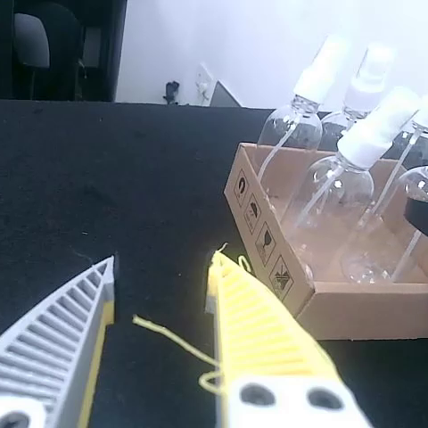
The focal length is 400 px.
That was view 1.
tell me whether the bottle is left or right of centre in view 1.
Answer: right
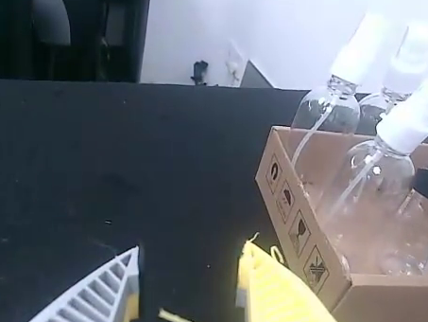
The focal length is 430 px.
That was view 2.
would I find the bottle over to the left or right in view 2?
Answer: right
